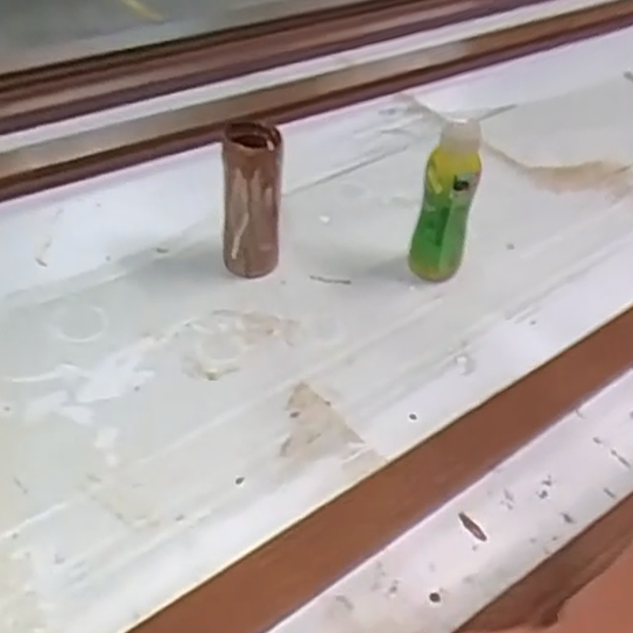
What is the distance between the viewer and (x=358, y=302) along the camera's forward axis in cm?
87.9

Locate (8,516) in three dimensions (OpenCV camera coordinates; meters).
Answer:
(-0.239, 0.155, 0.630)

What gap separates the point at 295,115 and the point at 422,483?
2.254ft

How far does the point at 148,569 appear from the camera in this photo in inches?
23.98

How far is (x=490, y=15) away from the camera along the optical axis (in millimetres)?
1619

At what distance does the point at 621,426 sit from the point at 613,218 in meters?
0.414

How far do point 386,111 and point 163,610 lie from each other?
888 millimetres

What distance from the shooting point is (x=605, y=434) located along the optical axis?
0.756 meters

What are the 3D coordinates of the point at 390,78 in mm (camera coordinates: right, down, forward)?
(121, -385, 1319)

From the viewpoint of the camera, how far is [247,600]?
0.589m

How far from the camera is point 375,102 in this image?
1.267 meters

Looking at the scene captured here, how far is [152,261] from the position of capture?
893 mm

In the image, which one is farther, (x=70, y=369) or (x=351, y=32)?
(x=351, y=32)

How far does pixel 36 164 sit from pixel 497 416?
0.632 meters

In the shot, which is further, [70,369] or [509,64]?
[509,64]

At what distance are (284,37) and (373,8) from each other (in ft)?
0.773

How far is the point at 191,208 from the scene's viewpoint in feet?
3.455

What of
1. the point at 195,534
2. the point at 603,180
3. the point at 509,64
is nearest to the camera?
the point at 195,534

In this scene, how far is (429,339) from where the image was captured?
0.844m

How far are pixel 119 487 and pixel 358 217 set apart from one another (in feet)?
1.556

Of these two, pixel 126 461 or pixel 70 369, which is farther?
pixel 70 369

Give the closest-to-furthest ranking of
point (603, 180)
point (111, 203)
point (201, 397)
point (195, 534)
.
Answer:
point (195, 534), point (201, 397), point (111, 203), point (603, 180)

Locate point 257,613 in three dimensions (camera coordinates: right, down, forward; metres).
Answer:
(-0.044, 0.218, 0.587)
